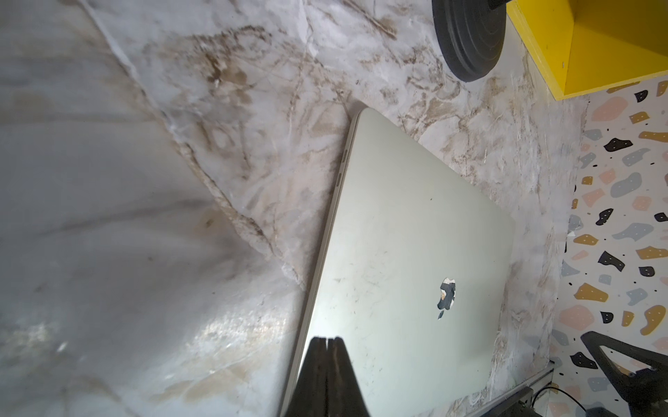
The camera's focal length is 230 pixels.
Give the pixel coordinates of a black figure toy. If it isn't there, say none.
none
Could you work out the distance between the spot at <188, 162> and the spot at <382, 187> (centimetres)? Roughly is fine. Just the number.
12
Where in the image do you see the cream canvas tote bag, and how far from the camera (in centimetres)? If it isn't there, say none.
none
Can you see the laptop lid?
yes
So how far away from us is the spot at <145, 60> in this picture (centimetres)? Roughly is fine. Just the number.
10
